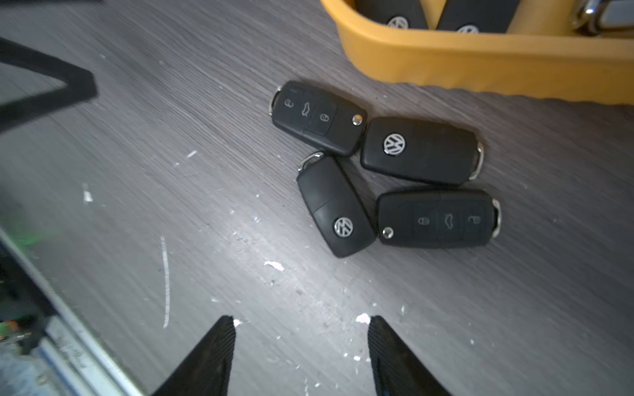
In the photo, the black car key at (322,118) appears, relative to the storage box at (538,61), more to the left.
best vertical move in the frame to get away from the storage box at (538,61): down
The vertical direction in the image that takes the gripper toward the black car key is up.
